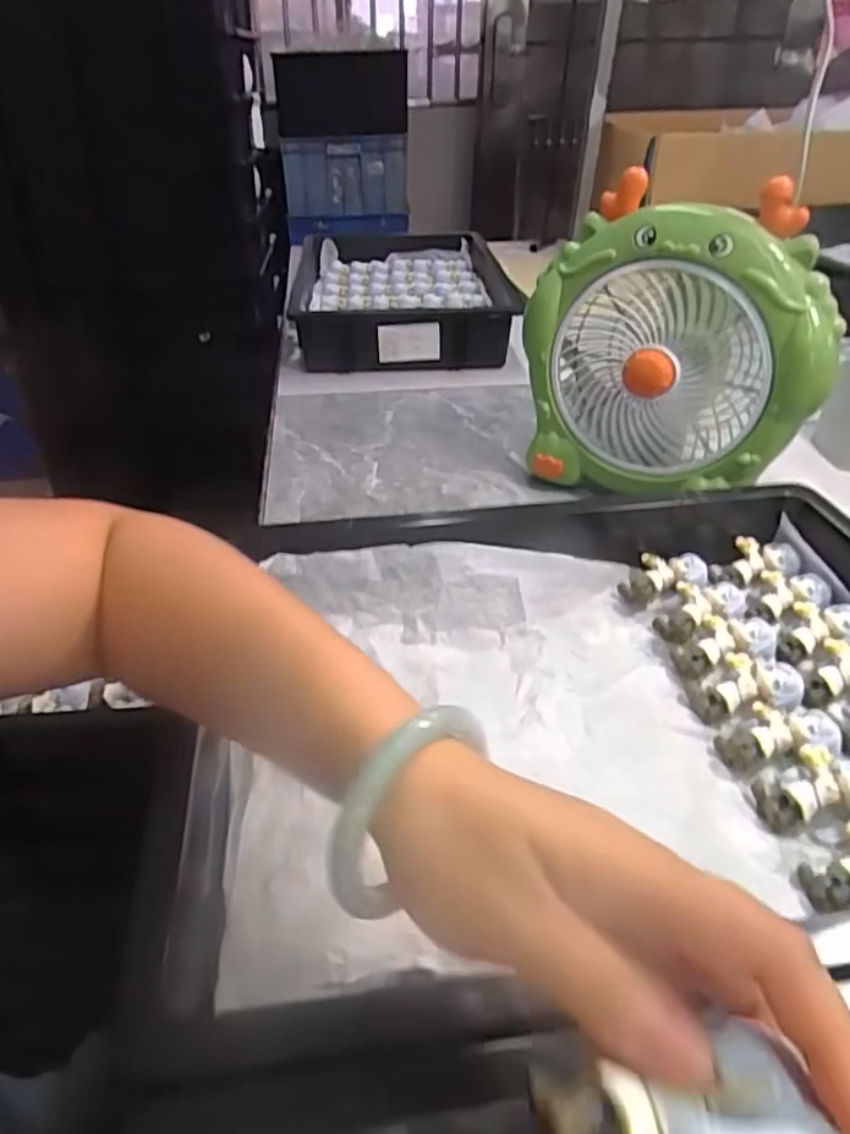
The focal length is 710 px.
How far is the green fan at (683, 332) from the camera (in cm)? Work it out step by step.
Opposite edges: (643, 168), (643, 494)
Physical size ≈ 29.7 cm
Apparent size = 494 - 168 = 326 px
Depth = focal length × physical size / apparent size = 710 × 29.7 / 326 = 64.7 cm
